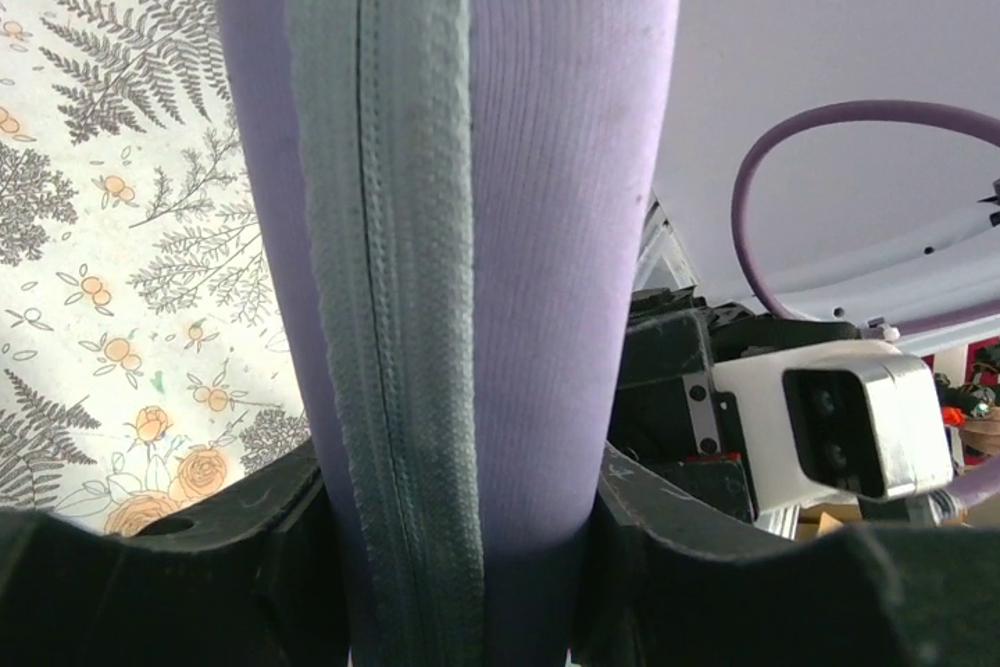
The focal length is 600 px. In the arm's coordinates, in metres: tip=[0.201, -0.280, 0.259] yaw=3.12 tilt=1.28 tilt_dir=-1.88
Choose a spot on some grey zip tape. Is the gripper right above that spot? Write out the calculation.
Grey zip tape: at (381, 49)
Where the gripper would land: (152, 470)
Gap right in the picture ≈ -0.074 m (measured in the arm's xy plane; from this camera angle, the point appears right of the landing spot)
Gap up in the picture ≈ 0.017 m
Picture right, in the arm's axes = (cos(yaw), sin(yaw)) = (cos(3.12), sin(3.12)) = (-1.000, 0.022)
Picture up, in the arm's axes = (-sin(yaw), cos(yaw)) = (-0.022, -1.000)
Move = gap right * picture right + gap up * picture up = -0.074 * (-1.000, 0.022) + 0.017 * (-0.022, -1.000) = (0.074, -0.019) m
New position = tip + move = (0.201, -0.280) + (0.074, -0.019) = (0.275, -0.299) m
Distance to move = sqrt(0.074^2 + (-0.019)^2) = 0.076 m
Lined up (within 0.02 m)? 0.076 >= 0.02, so no
